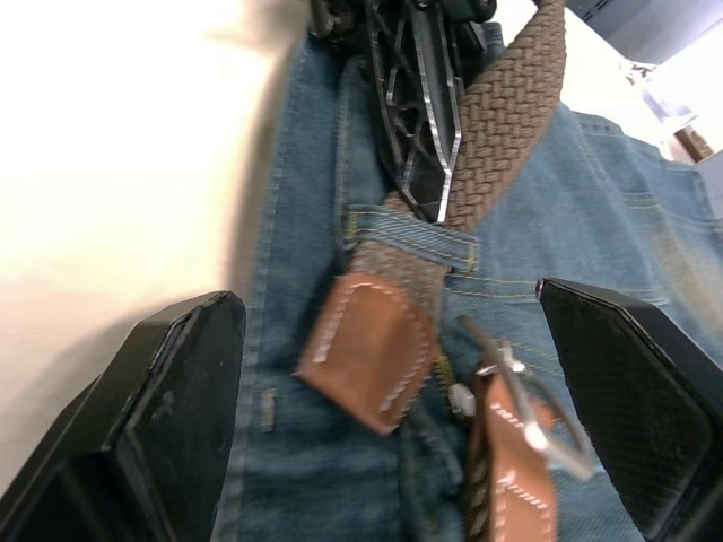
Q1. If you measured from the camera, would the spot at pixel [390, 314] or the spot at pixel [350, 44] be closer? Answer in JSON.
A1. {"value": "spot at pixel [390, 314]"}

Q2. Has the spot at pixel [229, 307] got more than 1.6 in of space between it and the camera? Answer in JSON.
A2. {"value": true}

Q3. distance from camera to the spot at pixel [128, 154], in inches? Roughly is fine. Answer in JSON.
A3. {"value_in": 5}

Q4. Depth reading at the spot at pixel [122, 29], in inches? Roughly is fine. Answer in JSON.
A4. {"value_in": 5}

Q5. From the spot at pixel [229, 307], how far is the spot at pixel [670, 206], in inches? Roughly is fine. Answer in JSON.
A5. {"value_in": 17}

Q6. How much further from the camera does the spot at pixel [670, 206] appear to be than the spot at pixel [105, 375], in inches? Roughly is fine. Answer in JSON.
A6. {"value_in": 13}

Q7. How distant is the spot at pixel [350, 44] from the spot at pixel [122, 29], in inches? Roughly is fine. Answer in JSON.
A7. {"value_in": 3}

